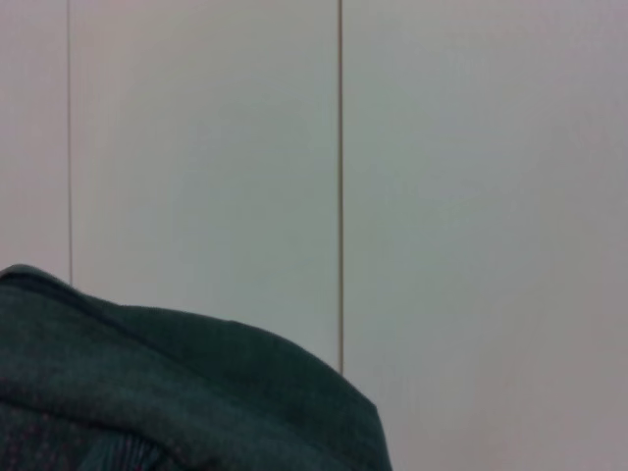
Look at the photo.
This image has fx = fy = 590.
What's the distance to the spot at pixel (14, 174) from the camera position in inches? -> 27.5 inches
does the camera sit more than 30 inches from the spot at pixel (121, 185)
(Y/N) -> N
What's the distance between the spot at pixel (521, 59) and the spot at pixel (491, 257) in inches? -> 4.9 inches
